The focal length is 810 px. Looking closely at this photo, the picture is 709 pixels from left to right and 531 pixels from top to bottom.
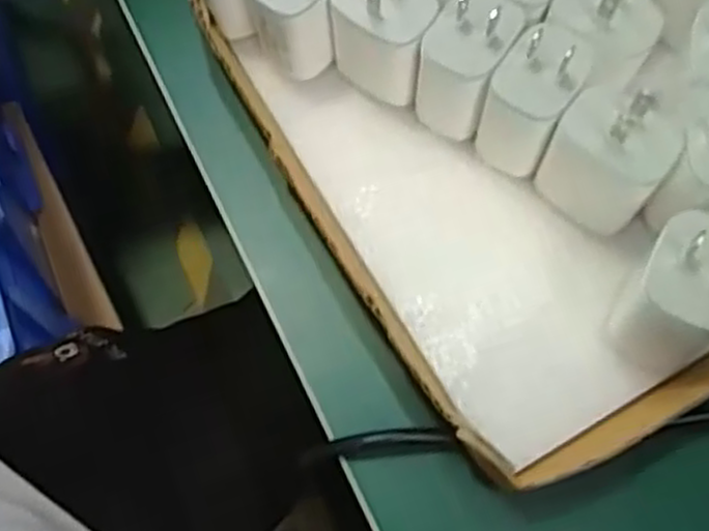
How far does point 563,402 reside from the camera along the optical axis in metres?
0.292

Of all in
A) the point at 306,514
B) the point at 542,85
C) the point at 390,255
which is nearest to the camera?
the point at 542,85

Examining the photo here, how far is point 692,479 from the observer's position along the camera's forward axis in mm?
296

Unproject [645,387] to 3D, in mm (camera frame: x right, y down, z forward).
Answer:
(103, 43, 292)

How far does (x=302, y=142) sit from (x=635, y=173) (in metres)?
0.135

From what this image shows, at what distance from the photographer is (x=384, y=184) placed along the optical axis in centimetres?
32.9

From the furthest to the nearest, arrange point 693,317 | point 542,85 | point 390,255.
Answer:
point 390,255 > point 542,85 > point 693,317

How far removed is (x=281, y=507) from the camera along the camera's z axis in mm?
488

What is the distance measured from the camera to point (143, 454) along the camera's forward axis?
49.9 centimetres

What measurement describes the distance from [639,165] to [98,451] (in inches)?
14.43

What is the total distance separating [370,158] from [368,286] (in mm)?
64

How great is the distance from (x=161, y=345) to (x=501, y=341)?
0.945 feet

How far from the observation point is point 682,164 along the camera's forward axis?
279 mm

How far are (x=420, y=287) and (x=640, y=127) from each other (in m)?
0.098

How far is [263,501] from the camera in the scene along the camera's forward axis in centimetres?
49.0

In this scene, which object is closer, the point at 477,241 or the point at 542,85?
the point at 542,85

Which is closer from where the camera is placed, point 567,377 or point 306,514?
point 567,377

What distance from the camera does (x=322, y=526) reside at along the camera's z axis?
1.575 ft

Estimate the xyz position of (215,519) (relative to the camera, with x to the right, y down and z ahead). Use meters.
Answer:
(-0.082, 0.149, 0.486)

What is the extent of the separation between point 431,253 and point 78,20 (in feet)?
3.832

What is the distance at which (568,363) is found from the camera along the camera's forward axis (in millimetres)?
297

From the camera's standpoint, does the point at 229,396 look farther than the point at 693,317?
Yes

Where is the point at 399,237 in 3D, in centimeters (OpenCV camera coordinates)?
(1.8, -1.1, 32.0)
